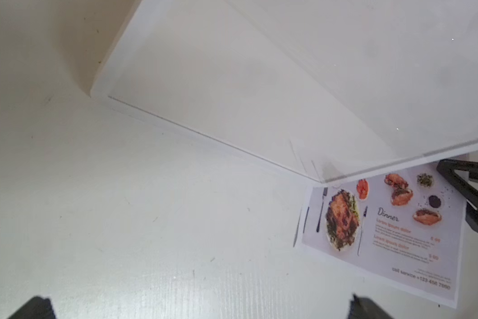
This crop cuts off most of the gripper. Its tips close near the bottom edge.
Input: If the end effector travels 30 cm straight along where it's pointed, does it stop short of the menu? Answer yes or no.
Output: no
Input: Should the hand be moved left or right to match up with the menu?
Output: right
